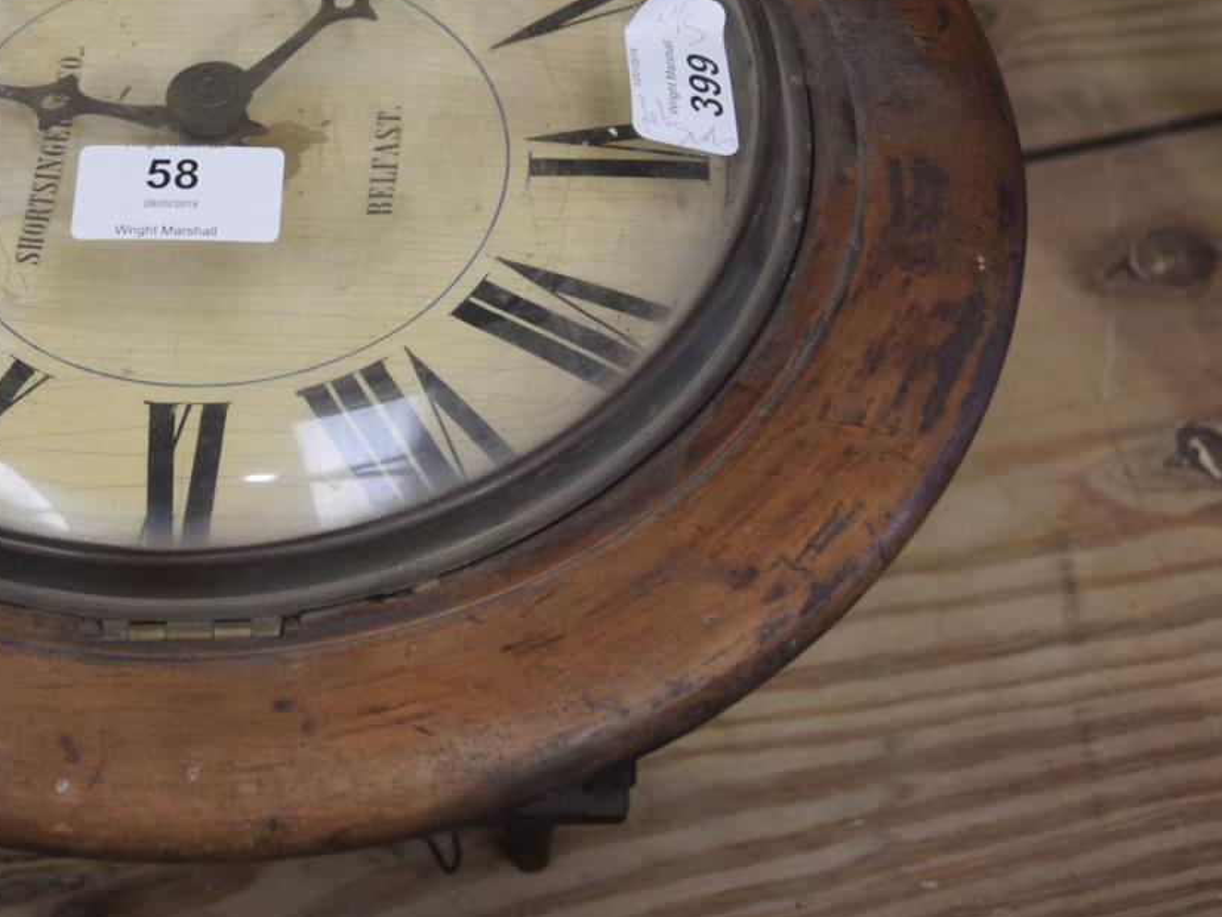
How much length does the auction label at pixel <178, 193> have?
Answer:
4.1 cm
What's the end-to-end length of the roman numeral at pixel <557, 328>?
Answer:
3.4 cm
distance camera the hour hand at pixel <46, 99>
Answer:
70.2 cm
